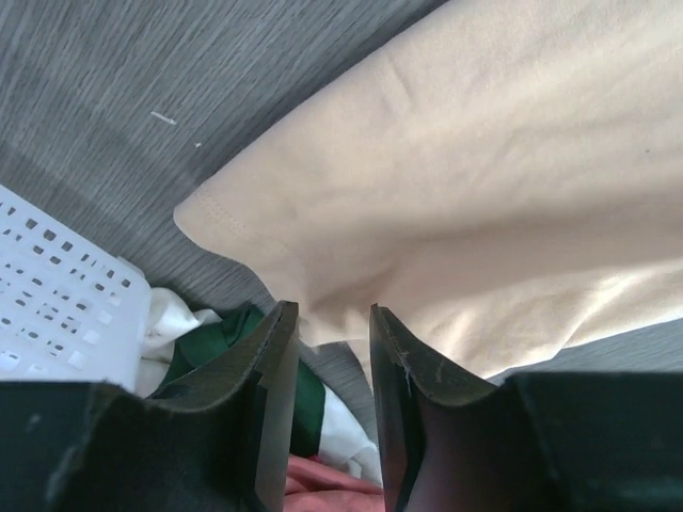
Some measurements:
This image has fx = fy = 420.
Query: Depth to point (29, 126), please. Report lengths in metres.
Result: Approximately 0.192 metres
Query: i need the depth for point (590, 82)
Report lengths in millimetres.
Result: Approximately 156 millimetres
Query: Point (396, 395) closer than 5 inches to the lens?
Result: Yes
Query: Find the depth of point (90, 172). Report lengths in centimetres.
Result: Approximately 20.6 centimetres
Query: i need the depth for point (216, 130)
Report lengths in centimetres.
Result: Approximately 18.6 centimetres
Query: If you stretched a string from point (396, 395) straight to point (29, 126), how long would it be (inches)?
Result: Approximately 8.3 inches
